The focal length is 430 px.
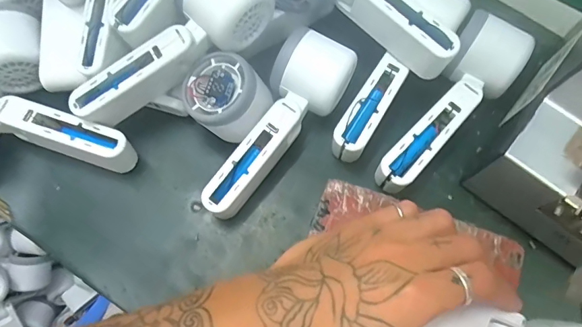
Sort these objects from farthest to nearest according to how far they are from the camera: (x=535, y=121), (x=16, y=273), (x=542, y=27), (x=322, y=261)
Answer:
(x=16, y=273), (x=542, y=27), (x=535, y=121), (x=322, y=261)

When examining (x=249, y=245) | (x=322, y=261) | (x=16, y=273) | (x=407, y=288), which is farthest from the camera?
(x=16, y=273)

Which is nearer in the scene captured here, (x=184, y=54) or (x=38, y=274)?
(x=184, y=54)

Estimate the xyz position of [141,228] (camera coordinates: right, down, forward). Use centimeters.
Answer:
(-11.9, 5.2, 34.8)

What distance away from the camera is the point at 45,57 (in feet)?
1.12

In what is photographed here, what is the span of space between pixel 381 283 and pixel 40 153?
0.946 feet

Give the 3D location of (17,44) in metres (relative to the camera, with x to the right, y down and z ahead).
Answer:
(-0.219, -0.095, 0.348)

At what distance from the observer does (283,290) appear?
9.90 inches

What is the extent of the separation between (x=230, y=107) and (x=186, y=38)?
0.192 feet

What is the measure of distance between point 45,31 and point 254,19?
168 mm

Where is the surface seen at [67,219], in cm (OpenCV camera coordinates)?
(-18.0, 4.5, 34.8)

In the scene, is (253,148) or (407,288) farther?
(253,148)

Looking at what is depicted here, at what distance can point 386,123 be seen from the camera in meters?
0.37

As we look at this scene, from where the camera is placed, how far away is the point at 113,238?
1.145 feet

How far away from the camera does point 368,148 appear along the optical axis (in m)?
0.36

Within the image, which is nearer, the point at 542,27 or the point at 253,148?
the point at 253,148

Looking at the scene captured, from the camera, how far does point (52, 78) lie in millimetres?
346

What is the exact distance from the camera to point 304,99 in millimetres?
341

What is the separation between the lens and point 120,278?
13.33 inches

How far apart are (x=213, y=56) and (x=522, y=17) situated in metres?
0.29

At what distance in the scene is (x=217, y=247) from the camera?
0.34 m

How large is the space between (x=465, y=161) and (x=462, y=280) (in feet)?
0.52

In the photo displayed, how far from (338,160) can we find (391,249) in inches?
5.11
